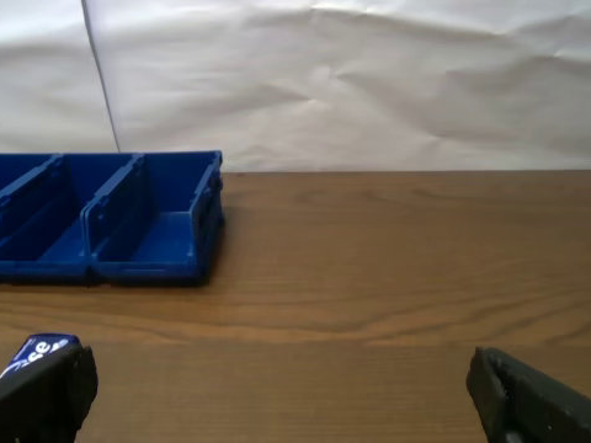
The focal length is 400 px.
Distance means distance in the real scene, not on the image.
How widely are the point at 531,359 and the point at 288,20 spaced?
0.45 meters

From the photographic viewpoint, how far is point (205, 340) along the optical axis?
328 mm

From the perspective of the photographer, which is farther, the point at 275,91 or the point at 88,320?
the point at 275,91

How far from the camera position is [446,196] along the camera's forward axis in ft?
1.82

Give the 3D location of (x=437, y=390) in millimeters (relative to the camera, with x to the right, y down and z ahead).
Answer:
(101, 120, 285)

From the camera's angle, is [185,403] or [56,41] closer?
[185,403]

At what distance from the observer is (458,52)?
1.724ft

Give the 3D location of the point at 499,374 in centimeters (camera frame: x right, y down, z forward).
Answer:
(4.4, 3.3, 8.7)

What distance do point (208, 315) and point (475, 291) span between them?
0.814ft

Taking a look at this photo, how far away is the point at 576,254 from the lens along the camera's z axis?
43.4 cm

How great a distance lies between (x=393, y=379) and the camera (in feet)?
0.97

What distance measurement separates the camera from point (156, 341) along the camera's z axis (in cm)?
32.7

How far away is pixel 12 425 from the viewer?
0.216 ft

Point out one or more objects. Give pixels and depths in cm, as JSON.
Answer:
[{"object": "creased white backdrop", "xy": [387, 74], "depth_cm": 53.7}]

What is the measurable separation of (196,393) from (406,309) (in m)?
0.19

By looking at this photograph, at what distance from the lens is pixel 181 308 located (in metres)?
0.36

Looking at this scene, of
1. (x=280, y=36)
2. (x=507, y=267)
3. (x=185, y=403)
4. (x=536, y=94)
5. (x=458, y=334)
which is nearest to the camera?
(x=185, y=403)

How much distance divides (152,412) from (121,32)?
1.514 ft
